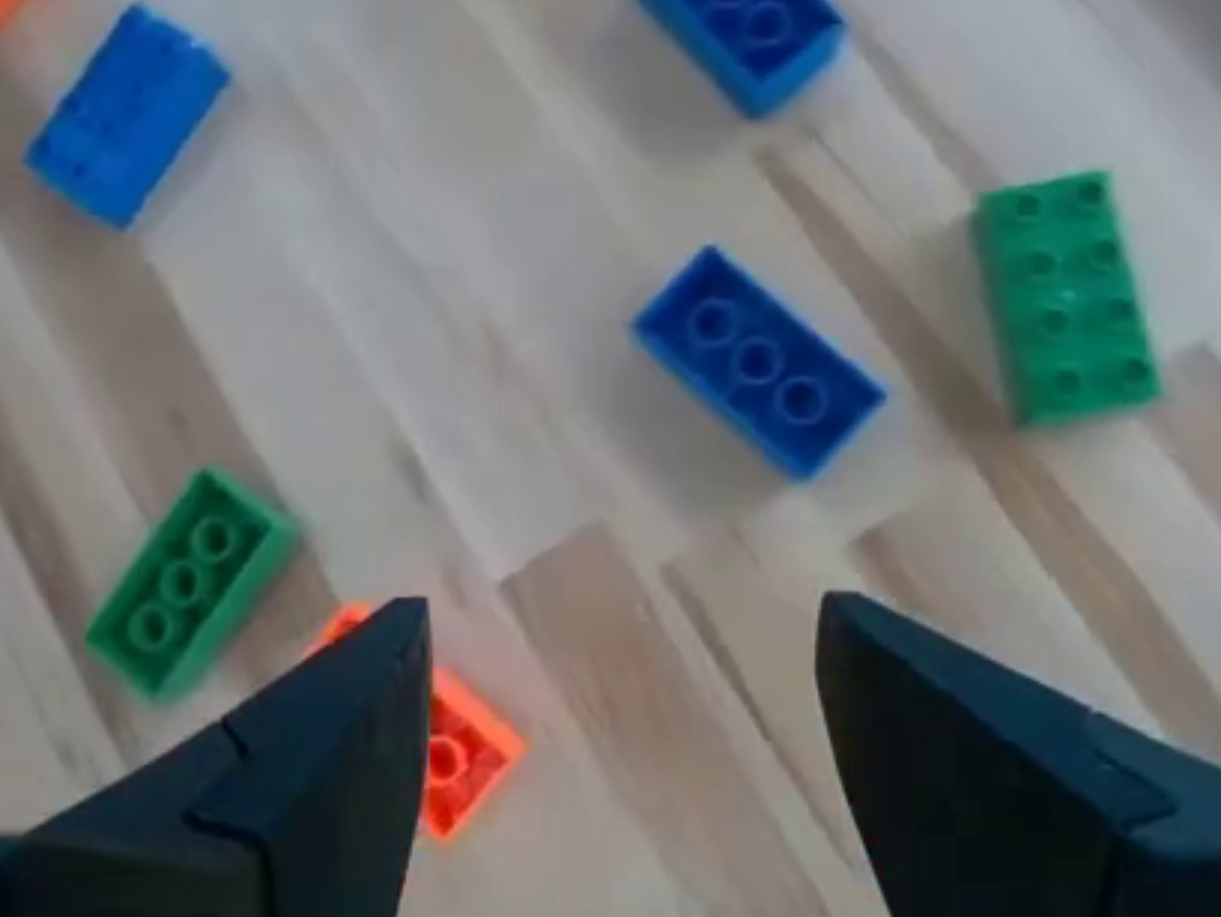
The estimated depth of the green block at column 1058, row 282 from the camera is 25.3 centimetres.
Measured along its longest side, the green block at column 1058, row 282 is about 6.1 centimetres.
